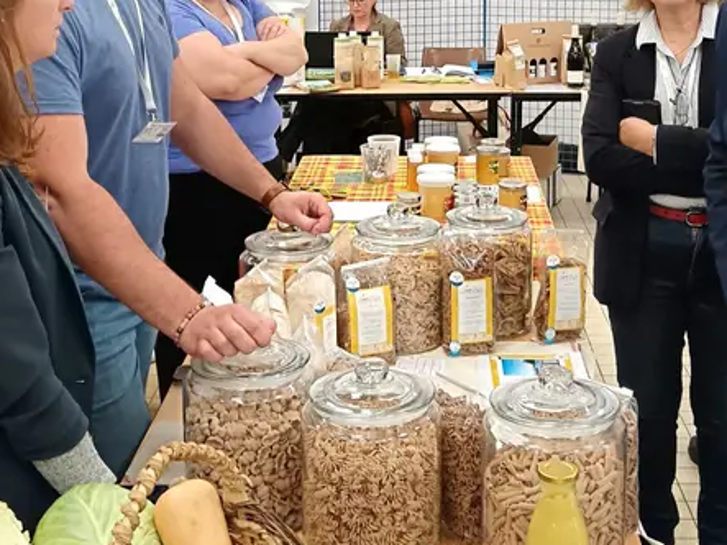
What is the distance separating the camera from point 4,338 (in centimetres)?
138

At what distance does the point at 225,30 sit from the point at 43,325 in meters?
2.12

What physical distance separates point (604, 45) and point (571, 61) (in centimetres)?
372

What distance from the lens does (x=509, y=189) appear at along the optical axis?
8.64 feet

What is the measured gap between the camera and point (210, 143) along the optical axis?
8.21 ft

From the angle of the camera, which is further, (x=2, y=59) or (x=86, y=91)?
(x=86, y=91)

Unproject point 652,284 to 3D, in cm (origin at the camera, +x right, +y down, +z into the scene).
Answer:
(68, 3, 259)

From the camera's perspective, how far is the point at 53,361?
62.3 inches

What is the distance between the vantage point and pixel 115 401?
2.01 m

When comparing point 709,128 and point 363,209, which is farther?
point 363,209

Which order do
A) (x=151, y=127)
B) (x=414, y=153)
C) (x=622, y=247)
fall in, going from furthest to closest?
(x=414, y=153) > (x=622, y=247) > (x=151, y=127)

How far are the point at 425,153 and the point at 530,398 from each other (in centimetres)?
216

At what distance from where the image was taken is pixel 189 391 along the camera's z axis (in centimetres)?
155

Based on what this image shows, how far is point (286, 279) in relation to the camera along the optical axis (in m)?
1.97

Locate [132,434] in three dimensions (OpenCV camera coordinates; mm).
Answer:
(-415, 290, 2010)

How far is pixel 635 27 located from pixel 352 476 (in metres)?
1.62

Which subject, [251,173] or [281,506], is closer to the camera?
[281,506]

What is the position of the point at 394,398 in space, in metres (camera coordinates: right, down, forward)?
(0.04, 0.16, 1.42)

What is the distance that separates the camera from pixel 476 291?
1928 millimetres

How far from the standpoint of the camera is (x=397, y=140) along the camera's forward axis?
12.4ft

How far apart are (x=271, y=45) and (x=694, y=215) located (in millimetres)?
1344

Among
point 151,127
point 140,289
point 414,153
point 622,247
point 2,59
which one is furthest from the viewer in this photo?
point 414,153

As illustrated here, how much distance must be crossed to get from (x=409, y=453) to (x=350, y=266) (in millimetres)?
561
